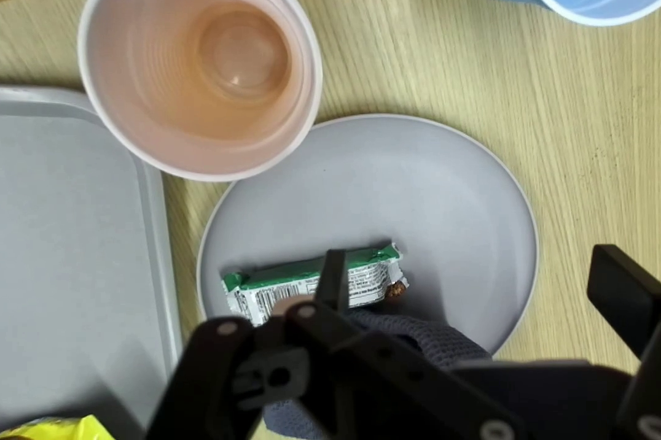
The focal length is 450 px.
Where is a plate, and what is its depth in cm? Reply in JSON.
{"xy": [417, 183], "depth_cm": 33.8}
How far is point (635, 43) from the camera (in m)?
0.326
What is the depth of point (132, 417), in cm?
37.5
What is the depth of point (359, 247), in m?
0.350
